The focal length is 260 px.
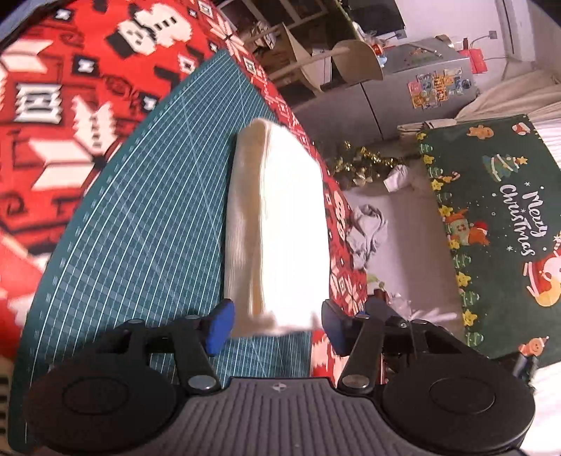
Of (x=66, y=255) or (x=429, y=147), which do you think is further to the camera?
(x=429, y=147)

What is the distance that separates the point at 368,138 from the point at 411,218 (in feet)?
2.354

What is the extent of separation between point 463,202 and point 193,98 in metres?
1.348

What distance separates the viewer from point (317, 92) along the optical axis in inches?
45.12

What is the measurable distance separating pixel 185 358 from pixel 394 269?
1.409 m

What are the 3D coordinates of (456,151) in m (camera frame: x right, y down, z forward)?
(1.042, -0.552, 1.209)

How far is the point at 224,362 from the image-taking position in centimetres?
18.9

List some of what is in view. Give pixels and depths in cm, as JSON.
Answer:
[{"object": "green cutting mat", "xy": [140, 225], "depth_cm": 15.3}, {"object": "cream-white folded cloth", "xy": [281, 225], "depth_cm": 22.3}]

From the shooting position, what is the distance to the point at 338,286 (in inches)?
18.09

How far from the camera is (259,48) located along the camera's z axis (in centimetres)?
138.0

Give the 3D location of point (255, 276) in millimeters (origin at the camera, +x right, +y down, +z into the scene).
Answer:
(-18, 23, 194)

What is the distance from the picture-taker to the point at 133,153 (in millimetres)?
153

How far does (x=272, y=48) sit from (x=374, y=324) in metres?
1.831

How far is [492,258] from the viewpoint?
0.895 m

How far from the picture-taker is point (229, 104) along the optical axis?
275mm

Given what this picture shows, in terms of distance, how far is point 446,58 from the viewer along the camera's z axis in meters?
1.093

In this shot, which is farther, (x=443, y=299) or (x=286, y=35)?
(x=443, y=299)

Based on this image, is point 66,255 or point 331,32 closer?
point 66,255
